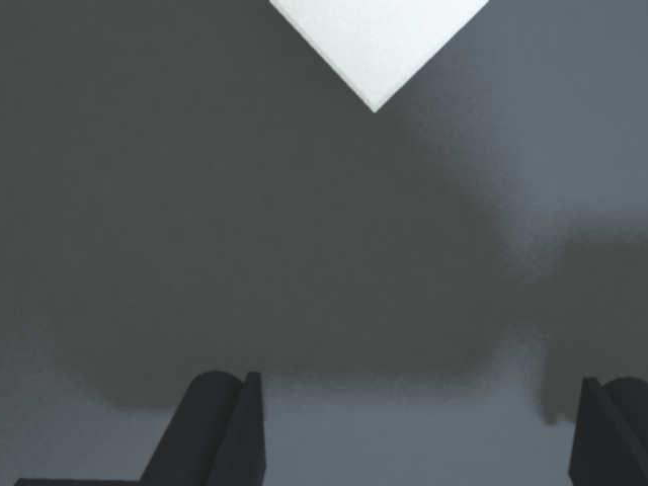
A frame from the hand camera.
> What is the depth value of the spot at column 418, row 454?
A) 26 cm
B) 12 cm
B) 12 cm
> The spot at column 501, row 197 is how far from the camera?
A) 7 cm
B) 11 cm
B) 11 cm
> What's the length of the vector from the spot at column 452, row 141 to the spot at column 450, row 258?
2 cm.
